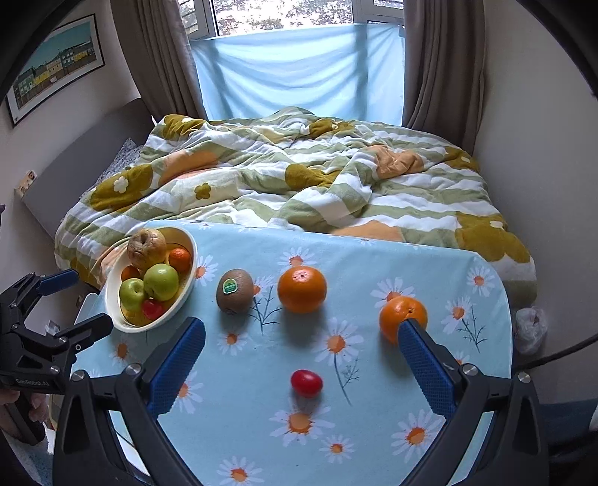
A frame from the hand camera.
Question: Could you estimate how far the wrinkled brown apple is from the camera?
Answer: about 30.0 cm

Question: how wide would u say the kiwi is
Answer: about 4.7 cm

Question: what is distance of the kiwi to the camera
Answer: about 27.5 cm

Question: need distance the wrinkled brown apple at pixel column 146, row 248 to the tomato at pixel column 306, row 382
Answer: about 29.6 cm

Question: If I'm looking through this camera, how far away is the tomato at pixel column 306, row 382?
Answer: about 21.1 cm

